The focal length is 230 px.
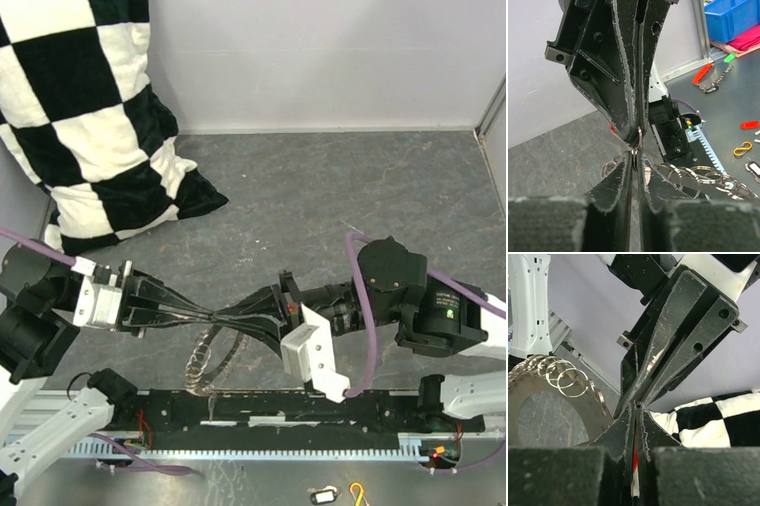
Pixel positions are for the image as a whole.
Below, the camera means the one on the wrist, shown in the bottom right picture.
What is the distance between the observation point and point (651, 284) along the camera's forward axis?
264 mm

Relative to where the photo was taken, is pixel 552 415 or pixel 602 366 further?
pixel 602 366

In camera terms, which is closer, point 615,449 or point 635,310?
point 615,449

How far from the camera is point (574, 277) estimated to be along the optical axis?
64.6 cm

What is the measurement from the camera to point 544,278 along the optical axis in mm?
409

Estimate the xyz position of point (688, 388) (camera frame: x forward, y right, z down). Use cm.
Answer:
(85.5, 20.8, 3.3)

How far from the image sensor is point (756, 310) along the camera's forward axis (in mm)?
616

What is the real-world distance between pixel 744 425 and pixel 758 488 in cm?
70.6

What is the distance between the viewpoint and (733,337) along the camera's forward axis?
0.685 meters

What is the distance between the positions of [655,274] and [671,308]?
108mm

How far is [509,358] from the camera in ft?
1.423

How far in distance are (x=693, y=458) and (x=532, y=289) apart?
43.7cm

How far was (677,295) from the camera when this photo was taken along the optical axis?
170 mm

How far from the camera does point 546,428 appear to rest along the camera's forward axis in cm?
55.7

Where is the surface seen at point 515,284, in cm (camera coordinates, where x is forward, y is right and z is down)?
(38.9, -20.3, -16.2)

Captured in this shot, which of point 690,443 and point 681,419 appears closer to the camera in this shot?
point 690,443

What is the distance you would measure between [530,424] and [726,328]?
494mm

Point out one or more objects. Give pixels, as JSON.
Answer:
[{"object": "red key", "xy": [634, 460]}]
